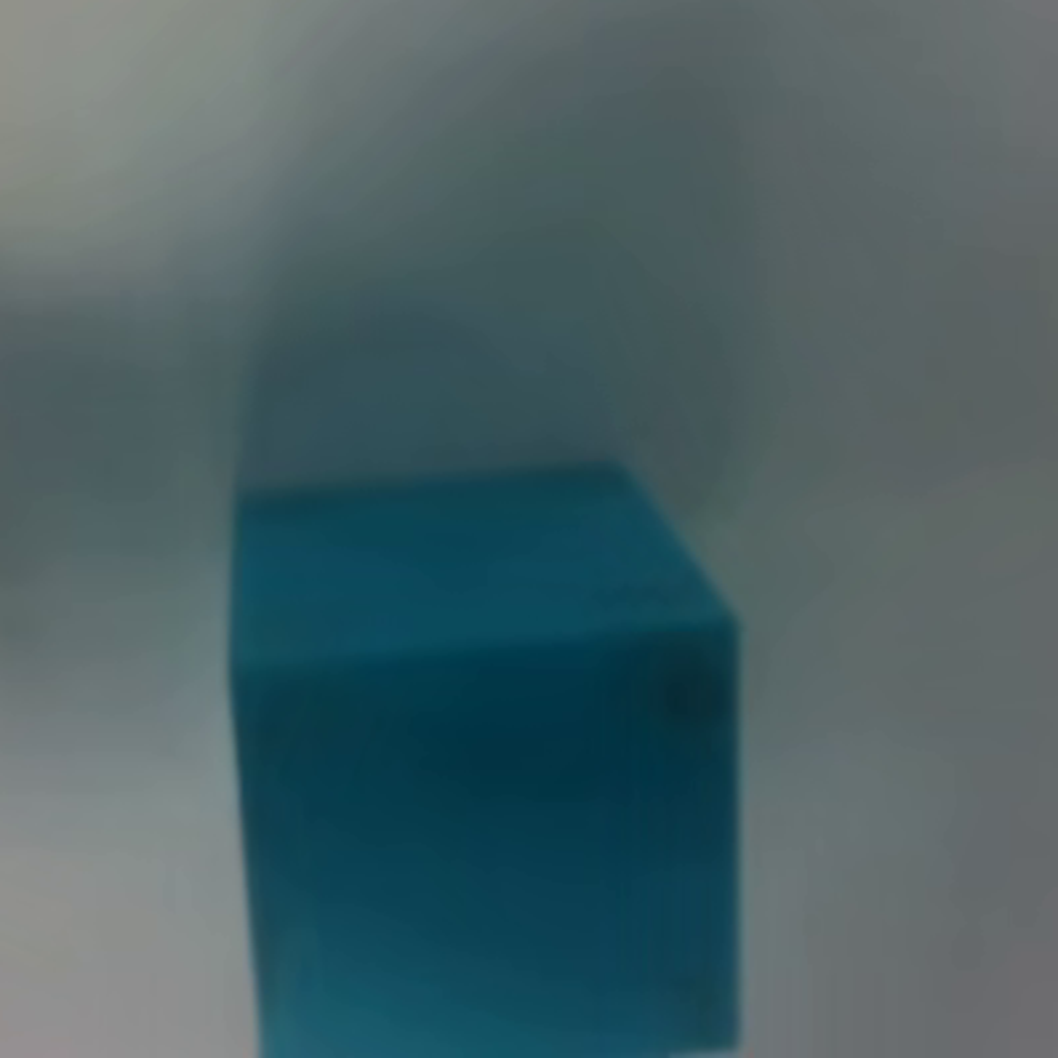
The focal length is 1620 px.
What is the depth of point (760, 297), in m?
0.161
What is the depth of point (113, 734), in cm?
16.3
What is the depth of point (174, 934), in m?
0.169
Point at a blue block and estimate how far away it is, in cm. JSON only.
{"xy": [486, 670], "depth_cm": 12.4}
